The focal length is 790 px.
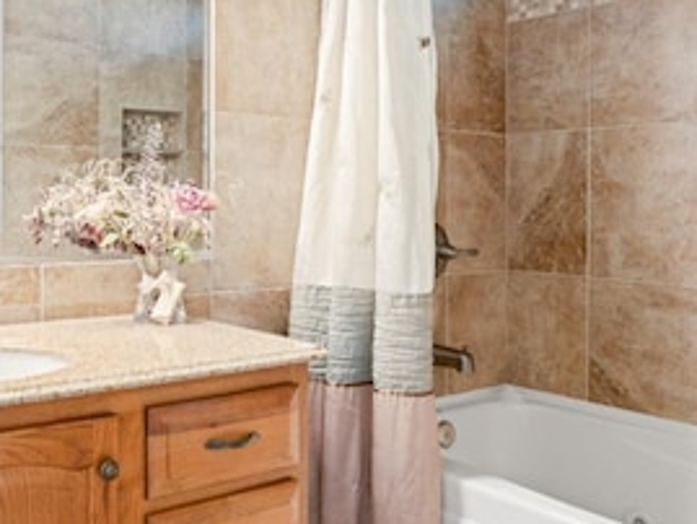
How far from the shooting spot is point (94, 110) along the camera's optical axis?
1.88 metres

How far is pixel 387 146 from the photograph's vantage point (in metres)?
2.01

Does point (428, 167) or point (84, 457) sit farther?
point (428, 167)

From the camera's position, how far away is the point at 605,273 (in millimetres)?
2750

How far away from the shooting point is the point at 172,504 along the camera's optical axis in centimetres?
144

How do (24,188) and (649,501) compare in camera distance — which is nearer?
(24,188)

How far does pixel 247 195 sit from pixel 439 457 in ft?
2.69

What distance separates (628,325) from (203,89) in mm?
1517

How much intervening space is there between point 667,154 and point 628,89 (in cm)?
23

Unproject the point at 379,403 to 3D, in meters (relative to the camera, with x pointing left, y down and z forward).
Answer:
(-0.06, 0.34, 2.05)

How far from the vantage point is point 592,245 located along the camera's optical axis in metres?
2.77

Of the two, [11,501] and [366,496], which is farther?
[366,496]

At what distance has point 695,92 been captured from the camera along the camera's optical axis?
2.52 metres

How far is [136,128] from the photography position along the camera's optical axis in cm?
196

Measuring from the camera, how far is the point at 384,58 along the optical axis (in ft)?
6.60

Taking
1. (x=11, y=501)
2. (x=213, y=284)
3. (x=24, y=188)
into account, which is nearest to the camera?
(x=11, y=501)

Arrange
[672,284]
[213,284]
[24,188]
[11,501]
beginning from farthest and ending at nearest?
[672,284] → [213,284] → [24,188] → [11,501]

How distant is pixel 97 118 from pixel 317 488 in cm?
114

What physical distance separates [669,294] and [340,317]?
1.07 meters

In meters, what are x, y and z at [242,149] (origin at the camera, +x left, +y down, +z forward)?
(0.29, -0.31, 2.14)

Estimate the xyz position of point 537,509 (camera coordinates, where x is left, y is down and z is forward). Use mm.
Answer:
(-393, 539, 1945)

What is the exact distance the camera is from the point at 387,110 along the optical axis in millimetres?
2006

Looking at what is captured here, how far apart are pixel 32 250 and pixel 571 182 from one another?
1.79 metres
